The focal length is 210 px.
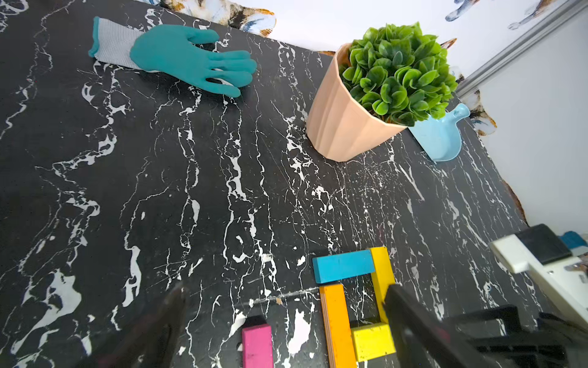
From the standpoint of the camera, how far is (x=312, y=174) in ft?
1.09

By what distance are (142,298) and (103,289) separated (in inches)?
1.41

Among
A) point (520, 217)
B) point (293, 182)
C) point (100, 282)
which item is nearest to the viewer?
point (100, 282)

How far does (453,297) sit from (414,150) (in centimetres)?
27.0

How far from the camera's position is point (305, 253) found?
11.01 inches

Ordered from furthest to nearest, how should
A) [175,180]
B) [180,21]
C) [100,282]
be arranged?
[180,21], [175,180], [100,282]

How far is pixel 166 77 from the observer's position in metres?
0.31

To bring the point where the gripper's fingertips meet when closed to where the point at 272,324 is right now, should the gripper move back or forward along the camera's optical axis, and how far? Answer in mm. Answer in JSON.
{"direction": "forward", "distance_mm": 139}

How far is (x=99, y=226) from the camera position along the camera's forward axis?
21.3 centimetres

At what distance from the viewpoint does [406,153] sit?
0.44 m

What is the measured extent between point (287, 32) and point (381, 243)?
0.45 metres

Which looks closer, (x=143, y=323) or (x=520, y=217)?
(x=143, y=323)

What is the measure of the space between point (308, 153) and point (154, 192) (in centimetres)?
22.6

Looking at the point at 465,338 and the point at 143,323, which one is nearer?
the point at 143,323

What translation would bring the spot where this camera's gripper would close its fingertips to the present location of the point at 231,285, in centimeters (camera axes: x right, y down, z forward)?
(-6.4, 6.2, 14.0)

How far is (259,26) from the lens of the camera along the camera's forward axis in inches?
17.29

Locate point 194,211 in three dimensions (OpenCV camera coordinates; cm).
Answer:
(-11.3, 3.6, 25.0)

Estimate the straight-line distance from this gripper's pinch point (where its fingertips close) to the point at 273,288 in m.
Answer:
0.17

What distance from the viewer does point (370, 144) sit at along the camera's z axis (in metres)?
0.29

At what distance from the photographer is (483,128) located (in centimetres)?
62.5

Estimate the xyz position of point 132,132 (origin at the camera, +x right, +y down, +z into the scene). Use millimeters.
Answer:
(-197, -57, 260)

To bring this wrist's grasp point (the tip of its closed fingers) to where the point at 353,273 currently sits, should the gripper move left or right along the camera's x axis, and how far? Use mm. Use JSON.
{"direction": "right", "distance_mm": 89}

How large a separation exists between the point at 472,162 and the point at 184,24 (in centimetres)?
70.9

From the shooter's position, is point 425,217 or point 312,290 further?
point 425,217

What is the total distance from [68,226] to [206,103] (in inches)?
8.27

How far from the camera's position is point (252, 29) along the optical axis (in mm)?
441

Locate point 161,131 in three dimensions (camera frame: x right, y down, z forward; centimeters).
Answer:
(-16.8, -6.1, 27.4)
